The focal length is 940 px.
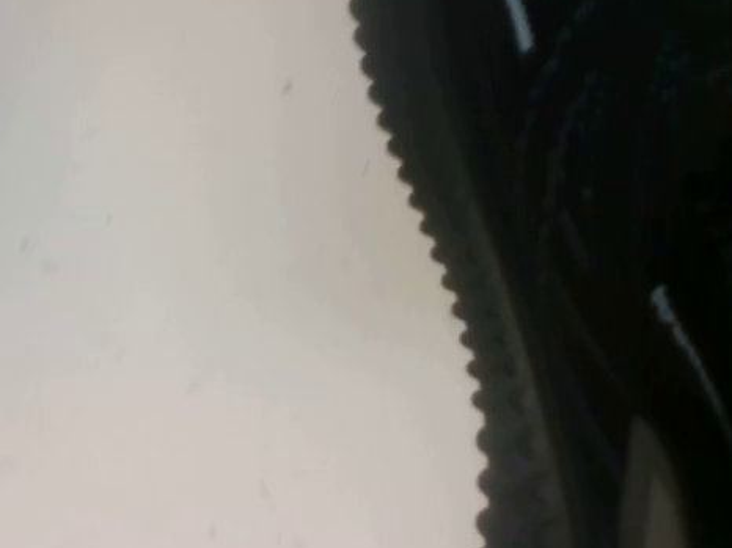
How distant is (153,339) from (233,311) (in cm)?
3.3

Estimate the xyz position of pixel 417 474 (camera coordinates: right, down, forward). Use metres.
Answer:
(0.021, 0.081, 0.380)

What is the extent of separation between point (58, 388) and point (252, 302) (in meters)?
0.078

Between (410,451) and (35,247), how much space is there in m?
0.165

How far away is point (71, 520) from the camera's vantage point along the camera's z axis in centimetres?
32.1

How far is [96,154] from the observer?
1.141 feet

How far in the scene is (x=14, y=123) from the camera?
338 millimetres

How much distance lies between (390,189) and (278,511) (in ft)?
0.459

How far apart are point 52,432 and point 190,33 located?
0.163m

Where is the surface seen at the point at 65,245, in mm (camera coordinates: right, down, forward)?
(-108, -10, 337)

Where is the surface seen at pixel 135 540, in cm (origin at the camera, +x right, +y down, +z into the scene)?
(-8.1, 9.4, 32.9)

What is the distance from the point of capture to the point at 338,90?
0.397 metres

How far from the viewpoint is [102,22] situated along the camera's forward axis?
1.179ft

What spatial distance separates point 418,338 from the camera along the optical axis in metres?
0.391

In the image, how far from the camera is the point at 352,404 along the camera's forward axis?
1.225 ft

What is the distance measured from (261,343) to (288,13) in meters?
0.139

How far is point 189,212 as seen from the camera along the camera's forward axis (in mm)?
359

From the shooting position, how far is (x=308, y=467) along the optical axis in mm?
361
